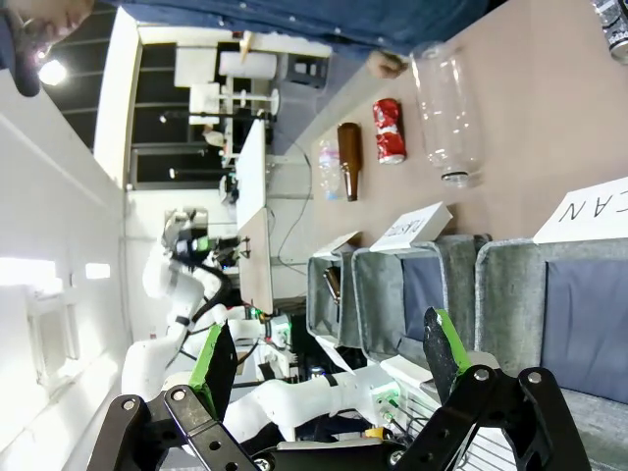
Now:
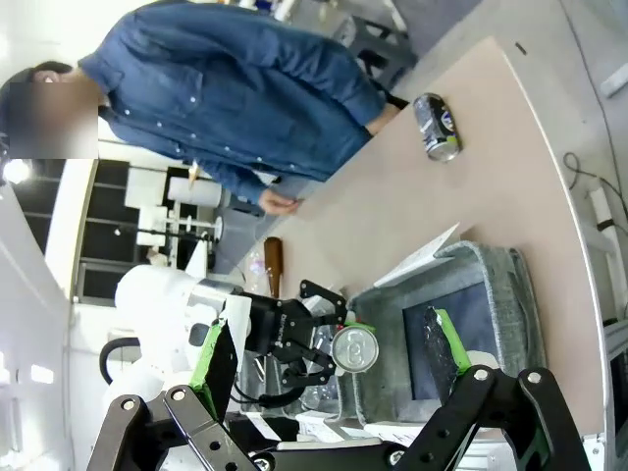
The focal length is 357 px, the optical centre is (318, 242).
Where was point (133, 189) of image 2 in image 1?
[182, 69]
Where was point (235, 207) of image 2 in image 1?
[292, 79]
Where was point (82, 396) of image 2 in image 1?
[141, 284]
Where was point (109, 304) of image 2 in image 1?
[165, 187]
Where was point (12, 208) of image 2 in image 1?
[49, 112]
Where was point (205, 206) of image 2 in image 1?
[260, 79]
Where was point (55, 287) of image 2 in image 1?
[106, 180]
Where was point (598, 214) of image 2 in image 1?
out of view
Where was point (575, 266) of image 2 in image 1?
out of view
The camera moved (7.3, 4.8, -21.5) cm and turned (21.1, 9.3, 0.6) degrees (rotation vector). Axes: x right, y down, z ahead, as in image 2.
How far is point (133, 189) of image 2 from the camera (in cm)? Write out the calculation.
In image 1: (182, 69)
Lens distortion: too large to triangulate
Estimated depth: about 625.6 cm
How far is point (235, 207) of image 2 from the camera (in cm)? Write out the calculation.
In image 1: (292, 79)
Lens distortion: too large to triangulate
Estimated depth: about 402.4 cm
